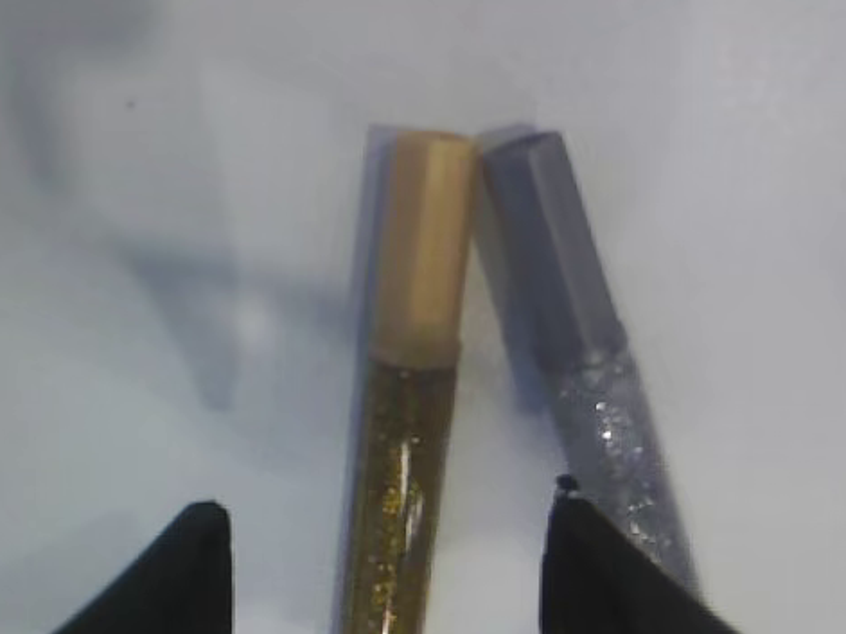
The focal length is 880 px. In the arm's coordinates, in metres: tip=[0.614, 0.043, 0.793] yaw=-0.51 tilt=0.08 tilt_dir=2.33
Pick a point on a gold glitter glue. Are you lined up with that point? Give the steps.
Gold glitter glue: at (405, 467)
Going straight down, the gripper lands at: (392, 507)
Error right in the image ≈ 0.002 m
Error up in the image ≈ 0.007 m
Image right, in the arm's axes = (cos(yaw), sin(yaw)) = (cos(-0.51), sin(-0.51)) = (0.873, -0.488)
Image up, in the arm's axes = (-sin(yaw), cos(yaw)) = (0.488, 0.873)
Move = error right · image right + error up · image up = 0.002 · (0.873, -0.488) + 0.007 · (0.488, 0.873) = (0.005, 0.005) m
Goal = tip + move = (0.614, 0.043) + (0.005, 0.005) = (0.619, 0.048) m
Distance to move = √(0.005² + 0.005²) = 0.007 m
Lined up (within 0.02 m)? 0.007 < 0.02, so yes
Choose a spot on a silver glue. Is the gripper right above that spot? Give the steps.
Silver glue: at (568, 317)
Going straight down, the gripper lands at: (392, 507)
Error right in the image ≈ 0.025 m
Error up in the image ≈ 0.030 m
Image right, in the arm's axes = (cos(yaw), sin(yaw)) = (cos(-0.51), sin(-0.51)) = (0.873, -0.488)
Image up, in the arm's axes = (-sin(yaw), cos(yaw)) = (0.488, 0.873)
Move = error right · image right + error up · image up = 0.025 · (0.873, -0.488) + 0.030 · (0.488, 0.873) = (0.036, 0.014) m
Goal = tip + move = (0.614, 0.043) + (0.036, 0.014) = (0.650, 0.057) m
Distance to move = √(0.036² + 0.014²) = 0.039 m
Lined up (within 0.02 m)? 0.039 ≥ 0.02, so no
